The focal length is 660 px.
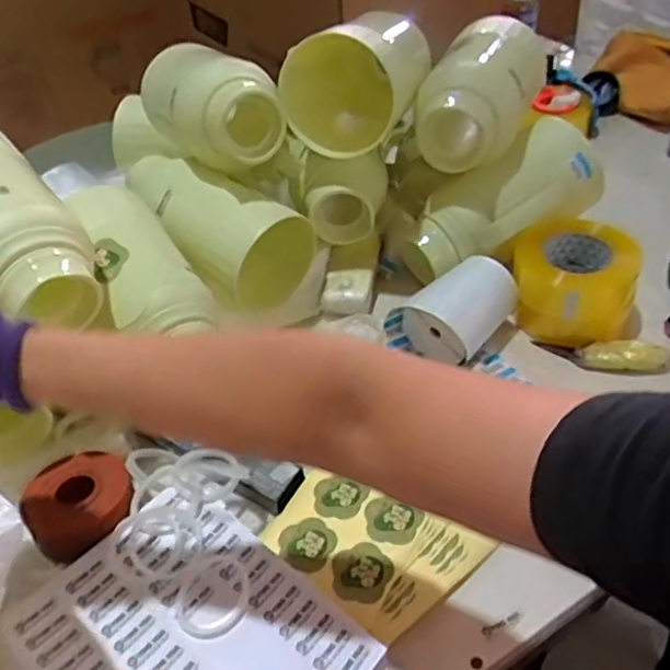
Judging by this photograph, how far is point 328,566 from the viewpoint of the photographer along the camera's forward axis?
58.0 centimetres

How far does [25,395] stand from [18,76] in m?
1.94

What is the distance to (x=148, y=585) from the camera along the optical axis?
563 millimetres

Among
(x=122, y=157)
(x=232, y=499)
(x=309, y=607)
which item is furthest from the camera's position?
(x=122, y=157)

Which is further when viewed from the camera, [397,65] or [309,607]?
[397,65]

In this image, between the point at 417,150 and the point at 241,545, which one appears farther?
the point at 417,150

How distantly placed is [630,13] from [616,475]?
1204 millimetres

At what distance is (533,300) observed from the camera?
0.75m

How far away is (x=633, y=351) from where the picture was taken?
2.389 feet

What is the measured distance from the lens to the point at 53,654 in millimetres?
530

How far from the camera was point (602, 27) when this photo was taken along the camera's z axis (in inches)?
48.77

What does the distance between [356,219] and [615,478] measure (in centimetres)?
59.2

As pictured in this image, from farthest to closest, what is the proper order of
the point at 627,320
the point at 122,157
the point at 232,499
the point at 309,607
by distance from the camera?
the point at 122,157, the point at 627,320, the point at 232,499, the point at 309,607

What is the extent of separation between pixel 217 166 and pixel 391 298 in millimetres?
265

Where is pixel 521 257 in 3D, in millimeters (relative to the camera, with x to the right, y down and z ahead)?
(225, -93, 797)

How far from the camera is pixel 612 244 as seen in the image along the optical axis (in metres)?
0.76

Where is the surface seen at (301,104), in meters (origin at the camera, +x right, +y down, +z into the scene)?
(-0.044, -0.304, 0.872)

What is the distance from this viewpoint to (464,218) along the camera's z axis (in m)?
0.79

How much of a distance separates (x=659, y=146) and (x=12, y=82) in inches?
73.31

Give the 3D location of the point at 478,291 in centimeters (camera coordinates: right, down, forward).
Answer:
(16.5, -4.9, 75.7)

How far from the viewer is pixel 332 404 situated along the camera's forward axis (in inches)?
15.49

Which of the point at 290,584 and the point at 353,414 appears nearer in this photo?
the point at 353,414

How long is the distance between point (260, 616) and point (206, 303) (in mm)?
316
